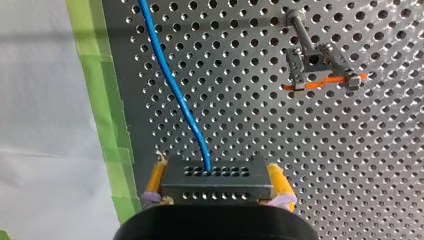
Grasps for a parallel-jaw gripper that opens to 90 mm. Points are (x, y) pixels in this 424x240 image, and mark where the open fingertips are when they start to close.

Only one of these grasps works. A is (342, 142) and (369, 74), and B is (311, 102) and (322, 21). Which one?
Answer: B

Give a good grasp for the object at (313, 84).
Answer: [[319, 89], [320, 38]]

